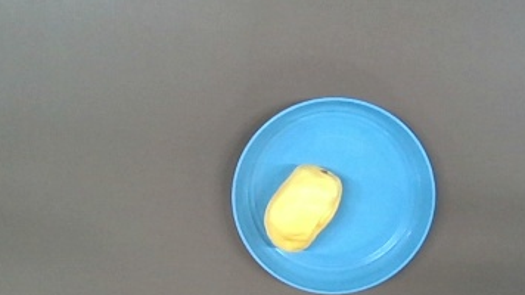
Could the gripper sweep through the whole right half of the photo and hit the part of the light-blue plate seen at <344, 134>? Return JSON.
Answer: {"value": "yes"}
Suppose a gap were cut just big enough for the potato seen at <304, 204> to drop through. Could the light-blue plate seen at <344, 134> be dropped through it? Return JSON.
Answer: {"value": "no"}
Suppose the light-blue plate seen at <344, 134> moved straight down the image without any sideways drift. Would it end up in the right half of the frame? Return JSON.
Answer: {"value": "yes"}
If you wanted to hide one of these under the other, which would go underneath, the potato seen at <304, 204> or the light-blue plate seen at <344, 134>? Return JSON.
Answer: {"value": "the potato"}
